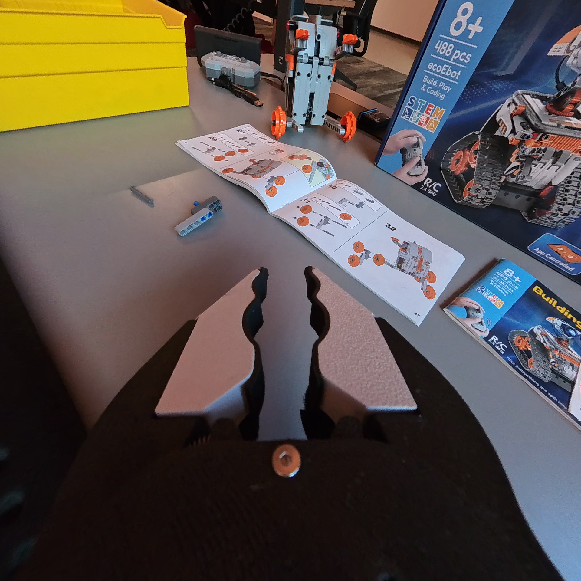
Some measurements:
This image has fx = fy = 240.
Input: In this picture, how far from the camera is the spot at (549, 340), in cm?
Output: 21.6 cm.
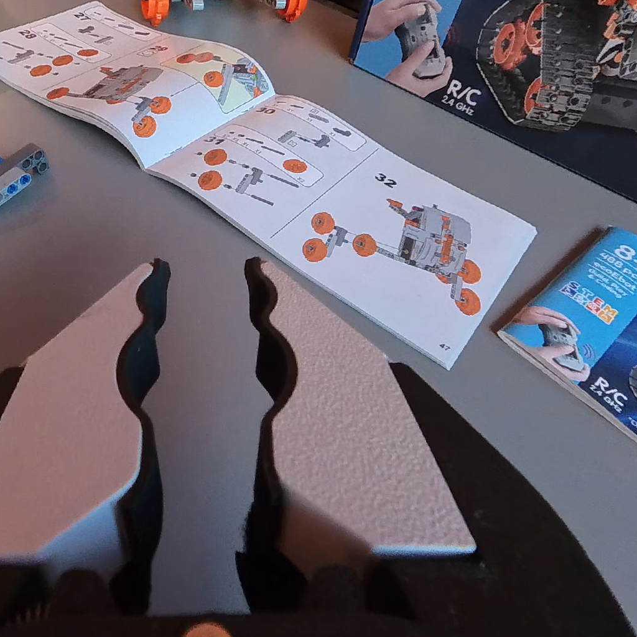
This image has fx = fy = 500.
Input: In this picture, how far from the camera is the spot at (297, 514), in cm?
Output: 7.1 cm.
